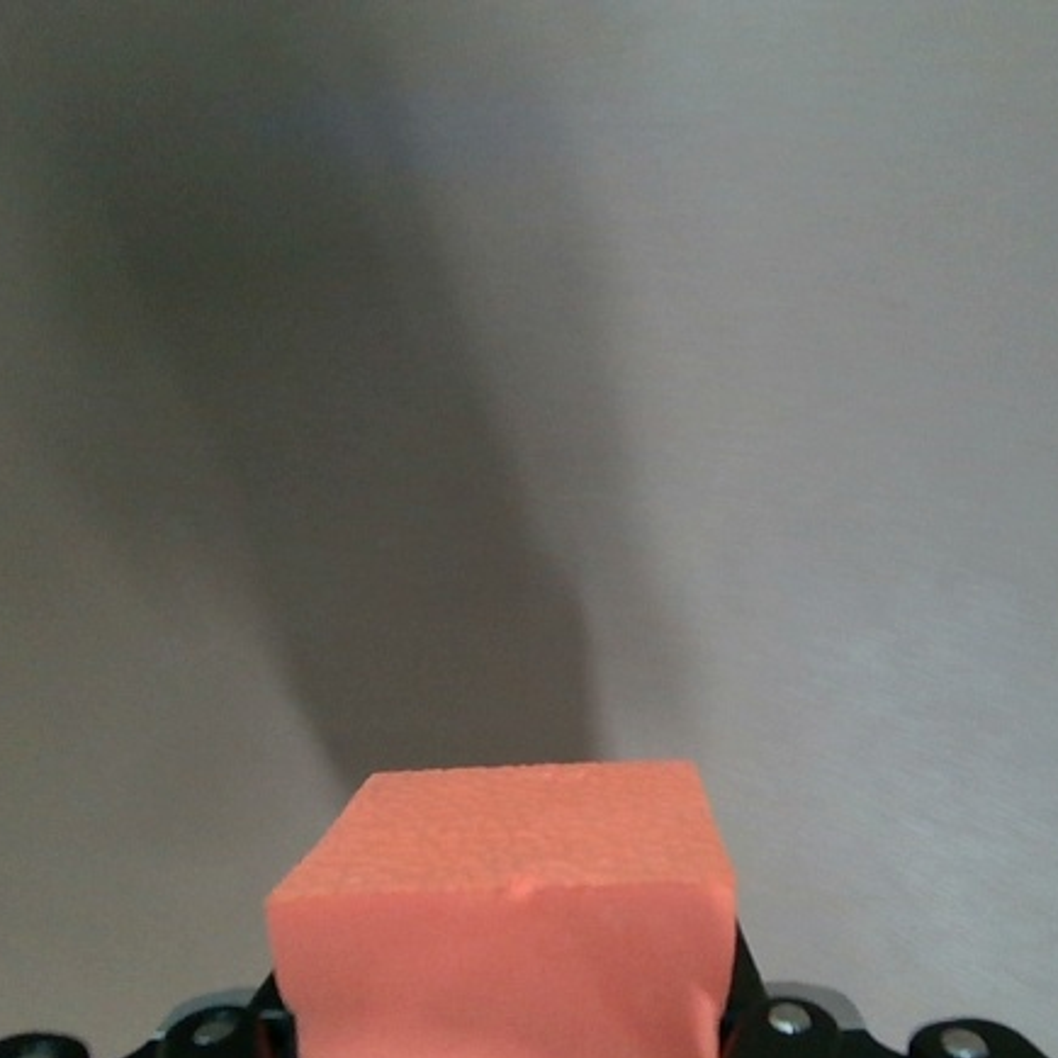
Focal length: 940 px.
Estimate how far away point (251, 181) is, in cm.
22.4
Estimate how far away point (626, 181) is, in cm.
21.7
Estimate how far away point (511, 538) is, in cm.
22.9
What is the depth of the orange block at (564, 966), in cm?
11.6
